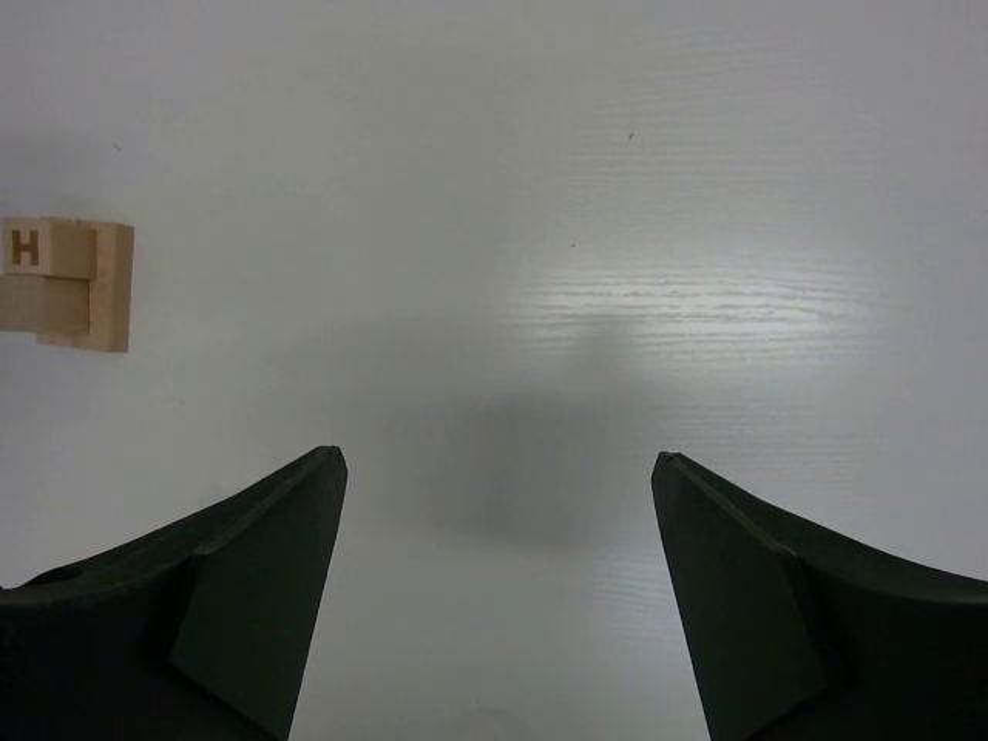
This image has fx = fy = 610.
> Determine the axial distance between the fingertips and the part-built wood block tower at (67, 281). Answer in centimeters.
17.7
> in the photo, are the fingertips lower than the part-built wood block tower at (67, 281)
yes
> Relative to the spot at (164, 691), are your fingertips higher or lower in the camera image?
higher
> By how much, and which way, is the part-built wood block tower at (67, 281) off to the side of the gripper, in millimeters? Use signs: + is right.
-236
